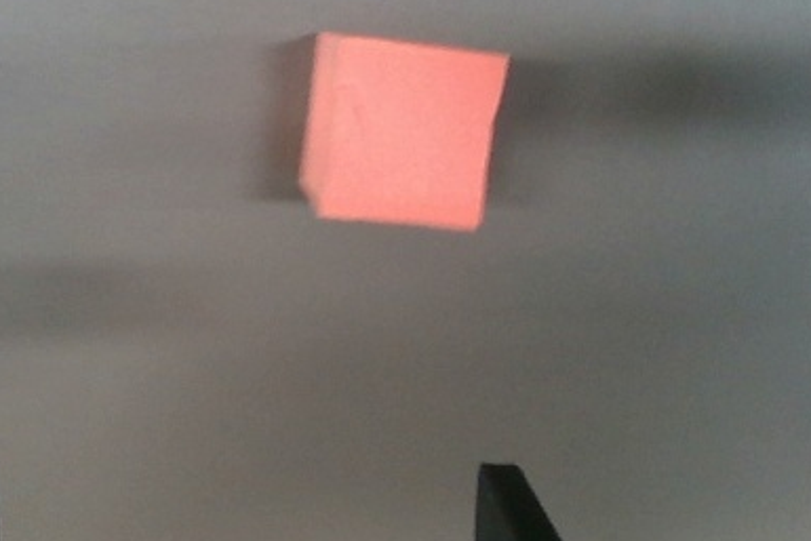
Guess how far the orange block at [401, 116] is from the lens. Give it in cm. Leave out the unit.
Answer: 27.4
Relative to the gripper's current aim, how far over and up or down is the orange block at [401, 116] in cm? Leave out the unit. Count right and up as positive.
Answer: [+4.8, +8.0]
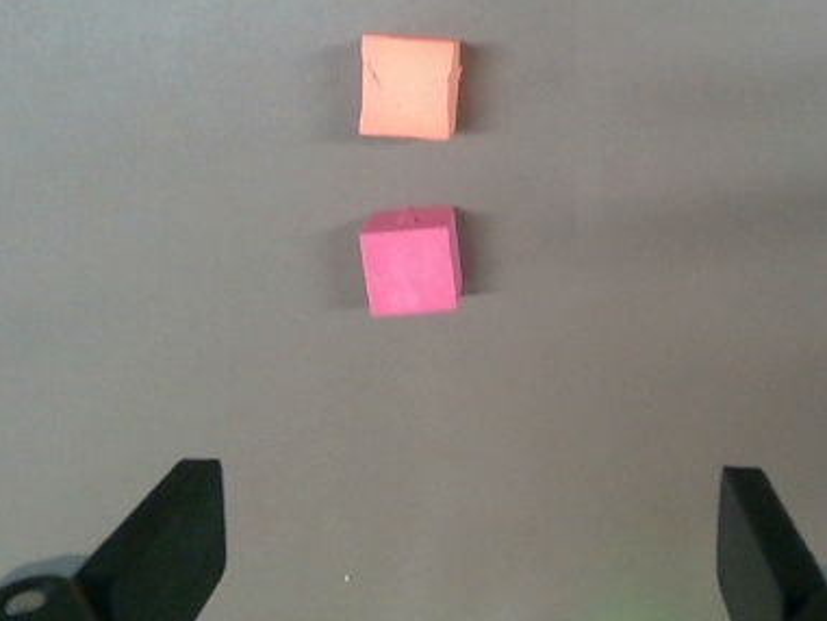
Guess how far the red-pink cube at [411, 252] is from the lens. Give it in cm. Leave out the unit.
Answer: 56.6
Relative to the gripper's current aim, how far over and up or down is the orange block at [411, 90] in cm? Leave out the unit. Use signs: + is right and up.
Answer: [-6.4, +9.7]
